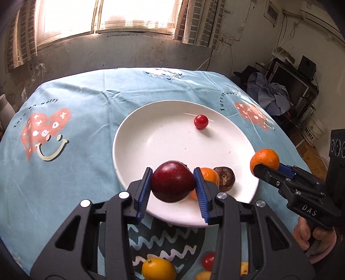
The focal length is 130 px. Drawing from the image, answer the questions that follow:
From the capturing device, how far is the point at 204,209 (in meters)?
0.076

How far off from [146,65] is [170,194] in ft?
3.275

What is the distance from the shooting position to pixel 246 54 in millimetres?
996

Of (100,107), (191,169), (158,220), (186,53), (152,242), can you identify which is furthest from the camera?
(186,53)

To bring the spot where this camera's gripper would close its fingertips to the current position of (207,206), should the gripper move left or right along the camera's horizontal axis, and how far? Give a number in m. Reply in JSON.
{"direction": "right", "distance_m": 0.023}

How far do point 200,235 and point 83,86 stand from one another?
442 mm

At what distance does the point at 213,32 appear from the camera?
663 millimetres

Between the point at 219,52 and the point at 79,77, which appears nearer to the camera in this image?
the point at 79,77

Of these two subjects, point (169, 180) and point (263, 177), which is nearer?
point (169, 180)

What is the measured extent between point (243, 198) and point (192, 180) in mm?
121

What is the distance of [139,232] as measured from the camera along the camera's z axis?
129mm

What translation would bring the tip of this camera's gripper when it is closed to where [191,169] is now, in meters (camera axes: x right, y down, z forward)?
(0.031, 0.019, 0.079)

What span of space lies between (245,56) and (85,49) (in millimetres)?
1400

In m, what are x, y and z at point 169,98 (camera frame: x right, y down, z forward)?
(-0.008, -0.098, 0.326)

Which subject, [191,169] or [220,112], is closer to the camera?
[191,169]

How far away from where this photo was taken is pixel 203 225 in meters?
0.125

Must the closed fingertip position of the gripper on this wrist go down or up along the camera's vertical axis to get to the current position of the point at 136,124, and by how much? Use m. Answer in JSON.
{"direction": "up", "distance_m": 0.056}

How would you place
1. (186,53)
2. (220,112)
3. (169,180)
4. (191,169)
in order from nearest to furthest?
(169,180) < (191,169) < (220,112) < (186,53)

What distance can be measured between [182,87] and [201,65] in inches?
31.04

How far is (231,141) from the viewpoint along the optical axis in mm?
264

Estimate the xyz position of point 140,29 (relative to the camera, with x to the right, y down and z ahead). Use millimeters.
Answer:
(-211, -708, 644)

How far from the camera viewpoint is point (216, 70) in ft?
3.449

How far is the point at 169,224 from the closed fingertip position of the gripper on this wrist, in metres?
0.082

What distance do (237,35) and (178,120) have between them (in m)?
1.203

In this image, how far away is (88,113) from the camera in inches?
9.33

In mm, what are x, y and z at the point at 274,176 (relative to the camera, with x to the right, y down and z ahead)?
(116, 45, 113)

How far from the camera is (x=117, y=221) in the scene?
0.178ft
